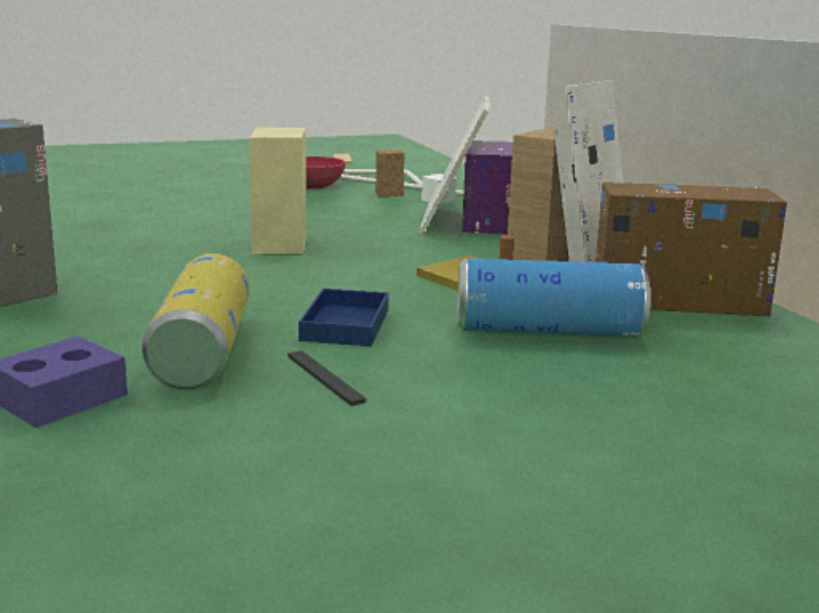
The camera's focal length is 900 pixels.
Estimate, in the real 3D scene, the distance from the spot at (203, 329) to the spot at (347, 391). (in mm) 96
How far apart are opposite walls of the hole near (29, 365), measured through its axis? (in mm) 19
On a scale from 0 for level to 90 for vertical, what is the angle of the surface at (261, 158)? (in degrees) 90
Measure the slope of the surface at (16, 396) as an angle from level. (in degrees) 90
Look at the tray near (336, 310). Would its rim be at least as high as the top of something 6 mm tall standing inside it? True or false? true
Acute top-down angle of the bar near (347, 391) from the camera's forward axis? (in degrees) 33
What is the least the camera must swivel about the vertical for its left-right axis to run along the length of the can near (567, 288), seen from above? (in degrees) 2
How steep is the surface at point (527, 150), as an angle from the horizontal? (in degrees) 90
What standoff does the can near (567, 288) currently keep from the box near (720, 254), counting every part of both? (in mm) 31
